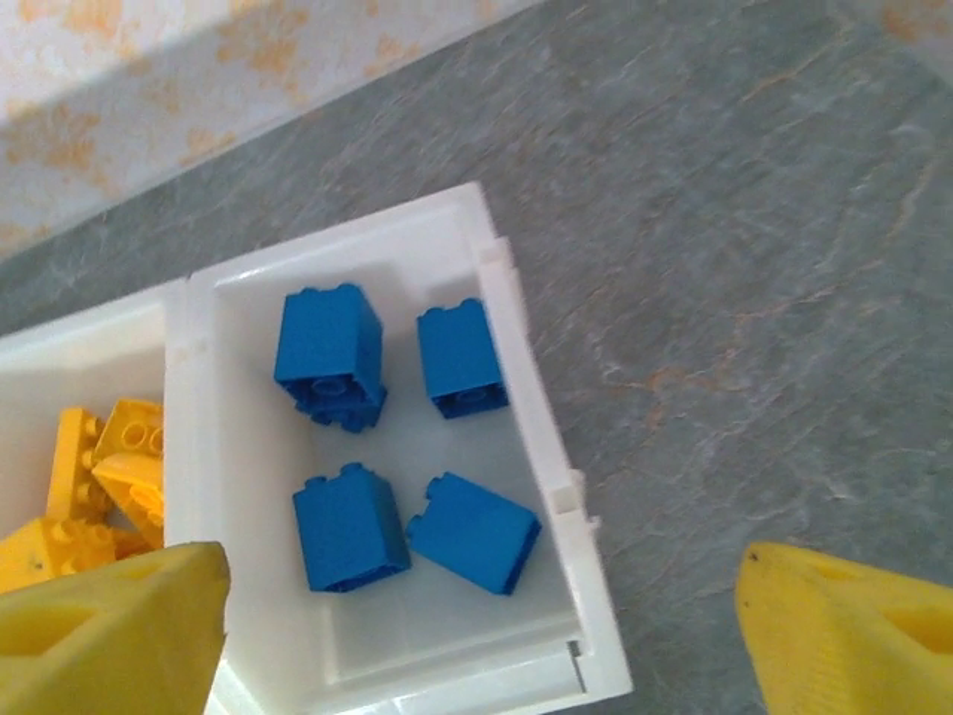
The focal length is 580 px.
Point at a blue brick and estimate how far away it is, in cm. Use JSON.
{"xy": [457, 356], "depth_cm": 24.3}
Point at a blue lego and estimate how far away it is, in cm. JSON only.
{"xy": [471, 529], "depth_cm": 21.4}
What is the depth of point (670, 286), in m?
0.275
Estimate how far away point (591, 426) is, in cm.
25.6
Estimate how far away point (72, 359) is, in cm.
24.4
